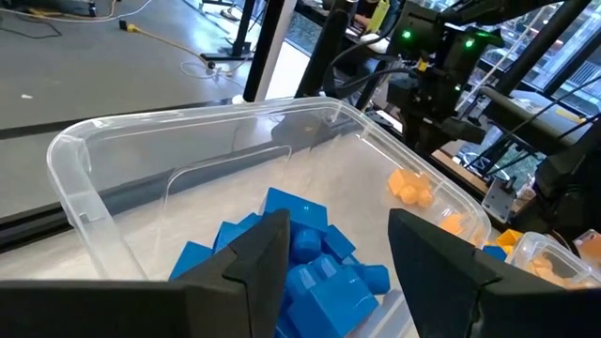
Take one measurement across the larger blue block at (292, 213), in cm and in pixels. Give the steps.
Physical size ≈ 6.5 cm
Endpoints: (263, 202), (326, 226)
Size in the image = √((326 − 263)² + (226 − 202)²) = 67 px
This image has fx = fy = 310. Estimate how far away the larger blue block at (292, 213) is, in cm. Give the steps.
Depth = focal length × physical size / size in the image = 310 × 6.5 / 67 = 30.1 cm
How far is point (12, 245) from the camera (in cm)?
23.3
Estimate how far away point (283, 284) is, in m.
0.096
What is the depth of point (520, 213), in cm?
54.6
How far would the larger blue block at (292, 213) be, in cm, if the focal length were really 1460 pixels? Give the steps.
Depth = focal length × physical size / size in the image = 1460 × 6.5 / 67 = 141.6 cm
